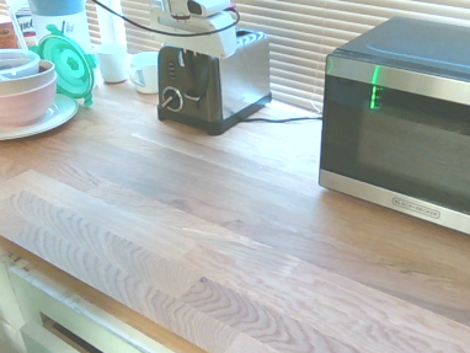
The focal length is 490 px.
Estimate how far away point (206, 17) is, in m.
0.824
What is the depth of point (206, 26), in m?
0.850
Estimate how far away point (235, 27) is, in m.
0.850
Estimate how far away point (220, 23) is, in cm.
82.6
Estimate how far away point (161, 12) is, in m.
0.910
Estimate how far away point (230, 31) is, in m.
0.843
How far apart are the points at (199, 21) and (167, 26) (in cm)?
11.1
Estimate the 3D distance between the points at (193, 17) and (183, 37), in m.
0.072
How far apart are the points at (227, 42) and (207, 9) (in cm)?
6.6
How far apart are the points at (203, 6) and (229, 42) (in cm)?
7.5
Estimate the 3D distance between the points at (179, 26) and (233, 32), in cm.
11.8
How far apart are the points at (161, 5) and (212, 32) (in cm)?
13.3
